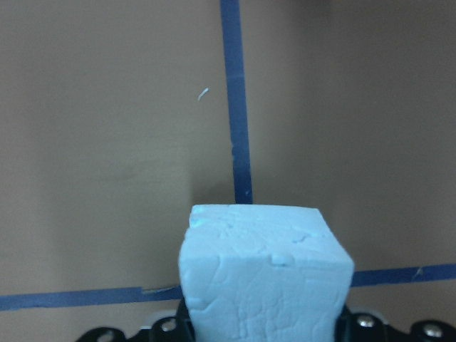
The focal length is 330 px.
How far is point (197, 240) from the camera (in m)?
0.125
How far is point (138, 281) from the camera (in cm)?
19.9
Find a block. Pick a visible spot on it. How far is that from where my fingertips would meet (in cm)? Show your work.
Where the fingertips would meet: at (255, 290), depth ≈ 16.0 cm
Block: at (266, 271), depth ≈ 11.6 cm
Forward = object depth - fingertip depth = 11.6 - 16.0 = -4.4 cm
Right of the fingertips ≈ 0.1 cm
Down from the fingertips ≈ -2.3 cm
Total distance = √(forward² + right² + down²) = √((-4.4)² + 0.1² + (-2.3)²) = 5.0 cm
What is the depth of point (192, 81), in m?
0.179
